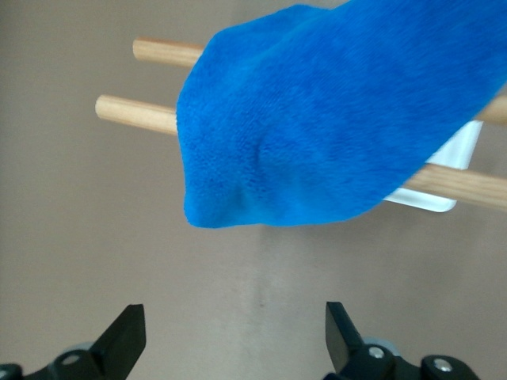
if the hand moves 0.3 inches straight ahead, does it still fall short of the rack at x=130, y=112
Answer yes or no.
Yes.
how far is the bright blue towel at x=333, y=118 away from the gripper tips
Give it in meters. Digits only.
0.109
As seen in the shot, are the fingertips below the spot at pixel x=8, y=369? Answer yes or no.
No.
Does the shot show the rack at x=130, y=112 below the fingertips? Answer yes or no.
No.
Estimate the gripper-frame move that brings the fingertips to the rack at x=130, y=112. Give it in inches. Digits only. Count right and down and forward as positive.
(-2.4, -4.2, 0.7)
